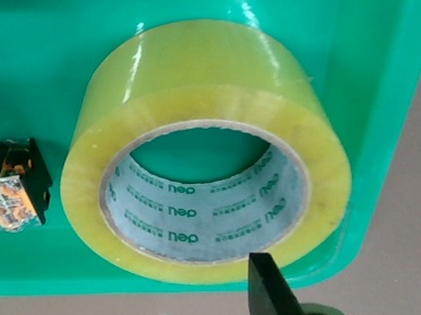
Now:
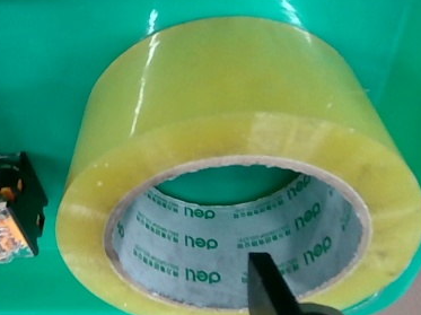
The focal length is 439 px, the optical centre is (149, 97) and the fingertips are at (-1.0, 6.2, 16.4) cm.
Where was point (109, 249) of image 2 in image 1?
[102, 203]
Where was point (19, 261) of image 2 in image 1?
[29, 231]
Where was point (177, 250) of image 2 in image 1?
[162, 217]
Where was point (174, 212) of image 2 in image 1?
[160, 188]
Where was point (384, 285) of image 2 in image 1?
[328, 233]
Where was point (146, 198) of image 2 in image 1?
[135, 175]
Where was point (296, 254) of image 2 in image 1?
[259, 216]
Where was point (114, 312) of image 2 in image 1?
[109, 277]
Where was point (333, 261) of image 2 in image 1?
[286, 215]
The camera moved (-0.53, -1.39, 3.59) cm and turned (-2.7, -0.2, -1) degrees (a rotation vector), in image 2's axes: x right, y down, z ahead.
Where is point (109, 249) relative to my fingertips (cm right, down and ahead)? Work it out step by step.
In image 1: (102, 203)
Lens distortion: small
Without the rotation = (102, 203) rotated by (2.7, 0.2, 1) degrees = (102, 180)
Disparity in y = 180 - 249 = -69 px
Pixels from centre = 180 - 97 = 83 px
Depth = (focal length * move down - pixels from centre * move ahead) / disparity = (439 * (-1.39) - 83 * 3.59) / (-69) = (-610.21 - 297.97) / (-69) = -908.18 / (-69) = 13.2 cm
Right of the camera = (x - centre x) * depth / focal length = (109 - 149) * 13.2 / 439 = -1.2 cm
Down from the camera = (y - centre y) * depth / focal length = (249 - 97) * 13.2 / 439 = 4.6 cm
Offset = (right, down, depth) - fingertips = (-1.2, 4.6, 13.2) - (-1.0, 6.2, 16.4) = (-0.2, -1.6, -3.2) cm
Between the fingers? no
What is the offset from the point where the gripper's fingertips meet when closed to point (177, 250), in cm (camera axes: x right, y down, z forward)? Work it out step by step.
In image 1: (162, 217)
Lens distortion: small
Without the rotation = (162, 217) rotated by (2.7, 0.2, 1) degrees = (161, 195)
Disparity in y = 195 - 250 = -55 px
Pixels from centre = 195 - 97 = 98 px
Depth = (focal length * move down - pixels from centre * move ahead) / disparity = (439 * (-1.39) - 98 * 3.59) / (-55) = (-610.21 - 351.82) / (-55) = -962.03 / (-55) = 17.5 cm
Right of the camera = (x - centre x) * depth / focal length = (177 - 149) * 17.5 / 439 = 1.1 cm
Down from the camera = (y - centre y) * depth / focal length = (250 - 97) * 17.5 / 439 = 6.1 cm
Offset = (right, down, depth) - fingertips = (1.1, 6.1, 17.5) - (-1.0, 6.2, 16.4) = (2.1, -0.1, 1.1) cm
Between the fingers? maybe
